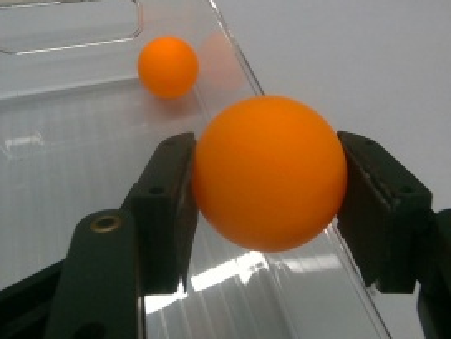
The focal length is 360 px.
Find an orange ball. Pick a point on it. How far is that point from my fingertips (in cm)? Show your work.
Where the fingertips would meet: at (261, 163), depth: about 11.4 cm
Orange ball: at (271, 165), depth: about 7.0 cm
Forward = object depth - fingertip depth = 7.0 - 11.4 = -4.4 cm
Right of the fingertips: about -0.2 cm
Down from the fingertips: about -0.2 cm
Straight-line distance = sqrt(forward^2 + right^2 + down^2) = sqrt((-4.4)^2 + (-0.2)^2 + (-0.2)^2) = 4.4 cm
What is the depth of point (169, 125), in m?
0.25
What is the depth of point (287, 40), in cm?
31.4
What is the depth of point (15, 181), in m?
0.21
